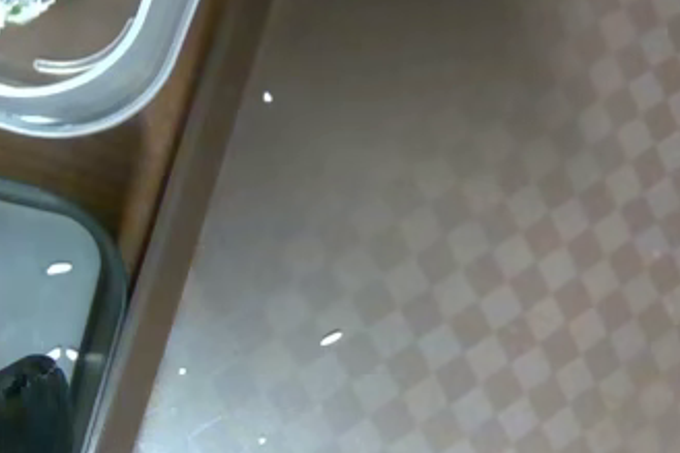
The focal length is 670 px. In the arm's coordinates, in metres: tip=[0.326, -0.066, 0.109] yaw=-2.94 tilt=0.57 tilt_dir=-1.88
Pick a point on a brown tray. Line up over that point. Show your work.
Brown tray: pixel (579, 154)
Going straight down, the gripper lands at: (259, 275)
Error right in the picture ≈ 0.112 m
Error up in the picture ≈ 0.038 m
Picture right, in the arm's axes = (cos(yaw), sin(yaw)) = (cos(-2.94), sin(-2.94)) = (-0.980, -0.200)
Picture up, in the arm's axes = (-sin(yaw), cos(yaw)) = (0.200, -0.980)
Move = error right × picture right + error up × picture up = 0.112 × (-0.980, -0.200) + 0.038 × (0.200, -0.980) = (-0.102, -0.060) m
Goal = tip + move = (0.326, -0.066) + (-0.102, -0.060) = (0.224, -0.126) m
Length of the move = √((-0.102)² + (-0.060)²) = 0.118 m
Lined up to begin with (within 0.02 m)? 0.118 ≥ 0.02, so no
